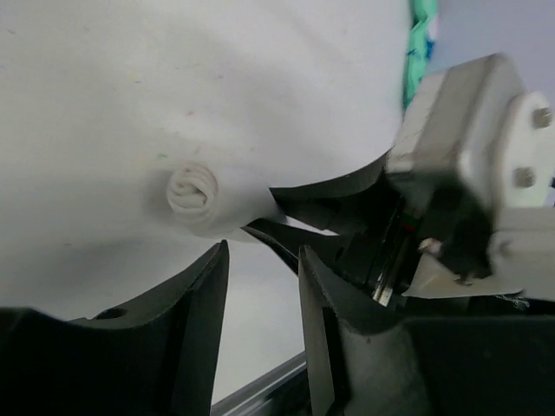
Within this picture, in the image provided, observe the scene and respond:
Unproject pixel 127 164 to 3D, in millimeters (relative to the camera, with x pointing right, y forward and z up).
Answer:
(-92, 208, 28)

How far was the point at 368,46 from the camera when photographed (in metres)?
0.465

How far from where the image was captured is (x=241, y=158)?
0.291 m

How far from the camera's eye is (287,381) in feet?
1.334

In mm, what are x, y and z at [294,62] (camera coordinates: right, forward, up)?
(18, 332, 145)

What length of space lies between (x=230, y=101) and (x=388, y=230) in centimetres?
18.1

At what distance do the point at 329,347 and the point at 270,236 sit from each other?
140 millimetres

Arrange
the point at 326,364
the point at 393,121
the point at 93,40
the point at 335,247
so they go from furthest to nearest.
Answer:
the point at 393,121
the point at 93,40
the point at 335,247
the point at 326,364

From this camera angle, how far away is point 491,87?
0.286 feet

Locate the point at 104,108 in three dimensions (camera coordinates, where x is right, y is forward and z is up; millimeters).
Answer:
(-98, 192, 58)

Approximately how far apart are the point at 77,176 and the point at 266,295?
8.73 inches

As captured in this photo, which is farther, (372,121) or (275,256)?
(372,121)

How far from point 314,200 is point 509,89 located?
4.49 inches

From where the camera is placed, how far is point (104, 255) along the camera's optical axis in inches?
8.06

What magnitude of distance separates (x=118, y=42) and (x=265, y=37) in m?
0.140

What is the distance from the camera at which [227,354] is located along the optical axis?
1.032ft

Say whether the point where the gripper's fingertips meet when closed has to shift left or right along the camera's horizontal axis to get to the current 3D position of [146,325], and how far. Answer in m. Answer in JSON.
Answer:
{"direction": "left", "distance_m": 0.017}

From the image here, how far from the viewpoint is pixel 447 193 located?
8.8cm

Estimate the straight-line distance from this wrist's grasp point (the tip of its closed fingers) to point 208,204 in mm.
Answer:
46

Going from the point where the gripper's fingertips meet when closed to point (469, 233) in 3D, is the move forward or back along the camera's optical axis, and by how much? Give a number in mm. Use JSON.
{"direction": "back", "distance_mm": 57}

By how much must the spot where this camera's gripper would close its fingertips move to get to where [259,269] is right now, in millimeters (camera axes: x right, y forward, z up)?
(-10, 186, -40)

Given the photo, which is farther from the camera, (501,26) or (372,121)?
(501,26)

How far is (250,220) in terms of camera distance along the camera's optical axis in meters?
0.210

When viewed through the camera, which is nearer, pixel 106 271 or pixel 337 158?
pixel 106 271

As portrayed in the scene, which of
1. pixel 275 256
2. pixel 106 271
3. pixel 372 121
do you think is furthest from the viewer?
pixel 372 121

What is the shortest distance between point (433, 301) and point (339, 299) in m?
0.086

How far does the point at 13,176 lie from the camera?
0.162 metres
